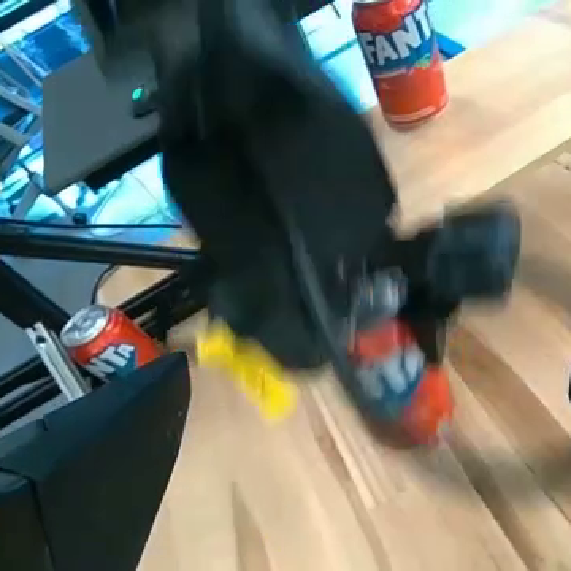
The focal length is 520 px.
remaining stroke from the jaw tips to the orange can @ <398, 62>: 0.385 m.
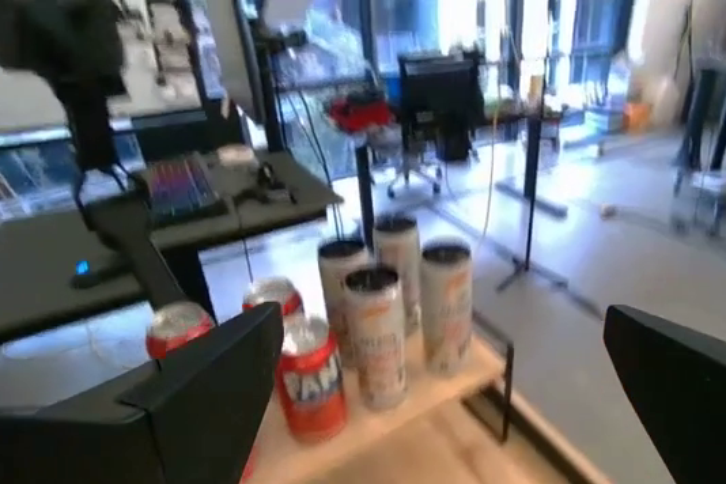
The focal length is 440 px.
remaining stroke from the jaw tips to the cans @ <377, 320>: 0.277 m.
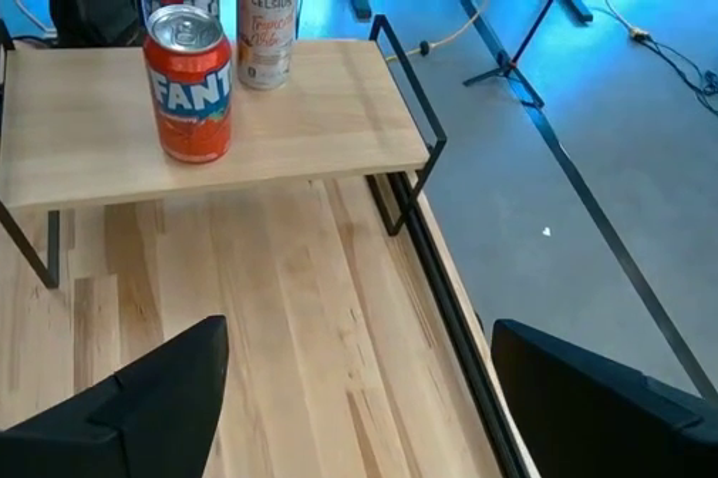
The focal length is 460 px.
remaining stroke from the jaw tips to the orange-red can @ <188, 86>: 0.274 m.
